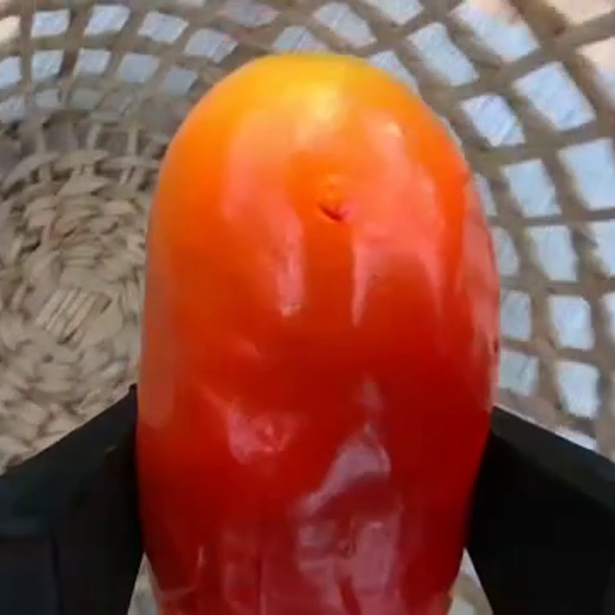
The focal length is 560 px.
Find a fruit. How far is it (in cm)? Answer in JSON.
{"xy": [315, 325], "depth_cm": 6.9}
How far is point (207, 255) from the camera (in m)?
0.070
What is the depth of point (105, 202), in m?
0.242
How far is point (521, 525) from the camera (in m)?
0.076
